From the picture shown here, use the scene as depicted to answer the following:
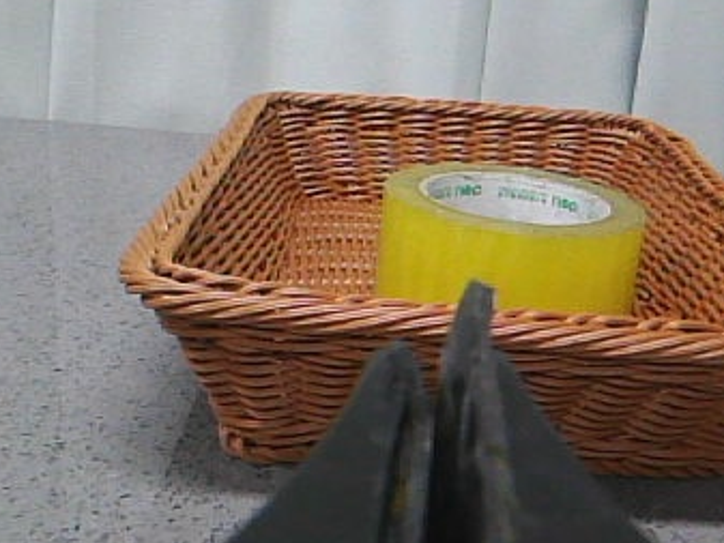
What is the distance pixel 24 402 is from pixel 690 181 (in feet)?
1.034

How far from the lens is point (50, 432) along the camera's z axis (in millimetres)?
365

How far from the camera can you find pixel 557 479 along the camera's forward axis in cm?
8.7

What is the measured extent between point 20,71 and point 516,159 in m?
0.394

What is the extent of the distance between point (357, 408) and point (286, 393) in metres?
0.230

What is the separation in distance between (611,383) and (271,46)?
0.527m

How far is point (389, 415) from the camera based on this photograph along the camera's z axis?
4.00 inches

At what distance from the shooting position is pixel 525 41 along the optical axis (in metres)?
0.760

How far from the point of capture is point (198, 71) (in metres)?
0.789

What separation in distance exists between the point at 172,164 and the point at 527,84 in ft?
0.867

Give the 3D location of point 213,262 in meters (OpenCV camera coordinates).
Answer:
(-0.056, -0.004, 0.404)

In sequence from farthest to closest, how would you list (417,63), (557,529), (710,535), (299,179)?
(417,63) > (299,179) > (710,535) > (557,529)

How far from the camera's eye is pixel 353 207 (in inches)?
23.91

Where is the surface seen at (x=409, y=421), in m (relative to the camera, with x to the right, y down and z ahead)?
(0.005, 0.015, 0.105)

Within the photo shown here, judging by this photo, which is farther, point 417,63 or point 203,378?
point 417,63

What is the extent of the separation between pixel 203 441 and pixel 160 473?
2.3 centimetres

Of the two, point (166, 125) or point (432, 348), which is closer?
point (432, 348)

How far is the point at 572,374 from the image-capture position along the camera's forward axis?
31.4cm

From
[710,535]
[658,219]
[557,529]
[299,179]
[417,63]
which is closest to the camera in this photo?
[557,529]

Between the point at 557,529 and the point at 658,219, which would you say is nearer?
the point at 557,529

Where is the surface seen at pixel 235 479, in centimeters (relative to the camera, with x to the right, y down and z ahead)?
(-3.9, 6.5, 34.2)

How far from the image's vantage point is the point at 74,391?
1.292 feet

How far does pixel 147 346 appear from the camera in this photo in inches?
17.05
